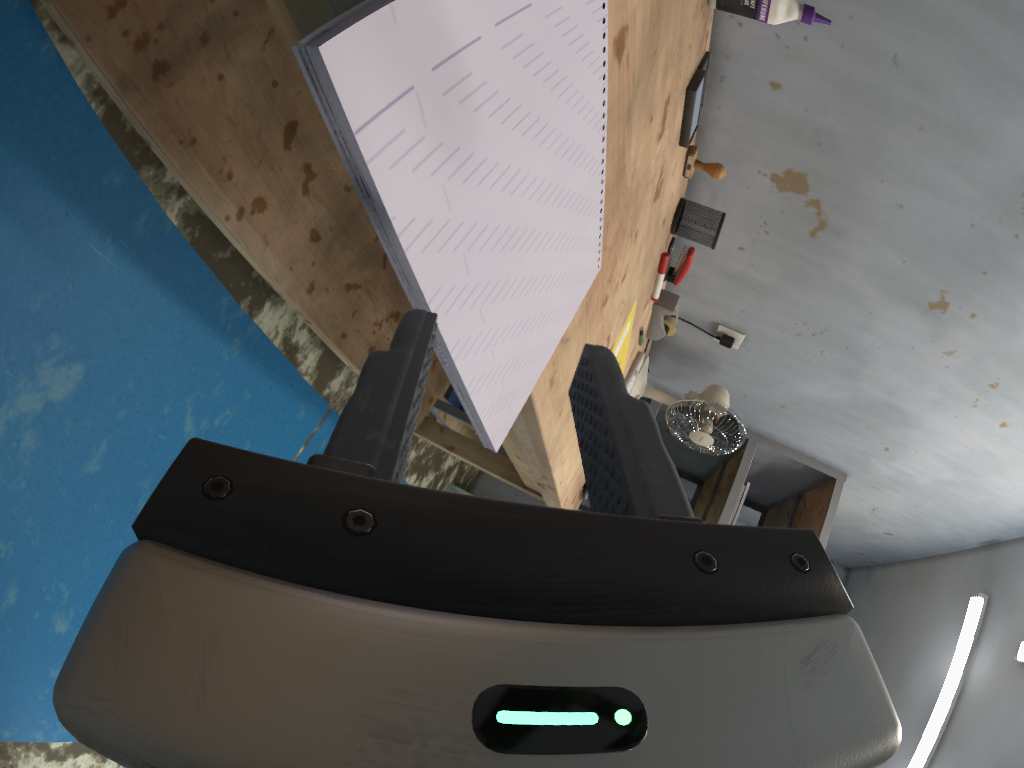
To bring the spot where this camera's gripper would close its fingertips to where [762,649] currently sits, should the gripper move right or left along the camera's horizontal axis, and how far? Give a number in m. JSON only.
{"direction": "right", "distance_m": 0.036}

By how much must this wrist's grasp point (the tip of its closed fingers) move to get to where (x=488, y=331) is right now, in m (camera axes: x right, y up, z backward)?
(-0.011, 0.019, -0.101)

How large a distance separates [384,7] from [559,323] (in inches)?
11.48

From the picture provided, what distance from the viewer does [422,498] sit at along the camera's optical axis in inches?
2.51

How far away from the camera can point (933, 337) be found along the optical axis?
79.6 cm

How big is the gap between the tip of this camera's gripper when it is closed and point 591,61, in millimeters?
193

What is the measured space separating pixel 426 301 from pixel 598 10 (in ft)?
0.629

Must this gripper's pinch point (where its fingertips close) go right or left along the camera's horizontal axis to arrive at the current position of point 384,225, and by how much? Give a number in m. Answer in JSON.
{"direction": "left", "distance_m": 0.042}

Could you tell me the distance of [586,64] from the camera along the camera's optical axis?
21.9 centimetres

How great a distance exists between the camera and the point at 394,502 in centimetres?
6.2

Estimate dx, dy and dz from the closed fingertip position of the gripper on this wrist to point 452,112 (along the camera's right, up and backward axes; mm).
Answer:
(-19, 85, 7)

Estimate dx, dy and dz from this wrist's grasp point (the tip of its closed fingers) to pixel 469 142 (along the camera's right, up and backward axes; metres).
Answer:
(-0.014, 0.082, -0.010)

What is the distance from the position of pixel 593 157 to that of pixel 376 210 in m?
0.200

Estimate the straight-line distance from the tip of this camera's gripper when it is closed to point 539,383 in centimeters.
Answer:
28.2

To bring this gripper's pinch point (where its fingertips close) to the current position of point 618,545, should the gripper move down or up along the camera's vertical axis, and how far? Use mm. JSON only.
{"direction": "down", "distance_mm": 33}

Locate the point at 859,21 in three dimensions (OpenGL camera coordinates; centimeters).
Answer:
(50.0, 52.2, -40.4)

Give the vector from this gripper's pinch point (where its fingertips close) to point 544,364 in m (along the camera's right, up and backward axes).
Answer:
(0.028, 0.006, -0.229)

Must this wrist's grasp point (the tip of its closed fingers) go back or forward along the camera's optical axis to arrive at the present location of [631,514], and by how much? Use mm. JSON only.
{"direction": "back", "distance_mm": 61}

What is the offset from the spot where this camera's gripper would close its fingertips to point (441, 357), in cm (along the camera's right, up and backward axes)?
(-3.3, 0.4, -8.3)

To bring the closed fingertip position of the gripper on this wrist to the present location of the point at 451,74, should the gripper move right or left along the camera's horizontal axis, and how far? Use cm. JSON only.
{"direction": "left", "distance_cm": 1.8}
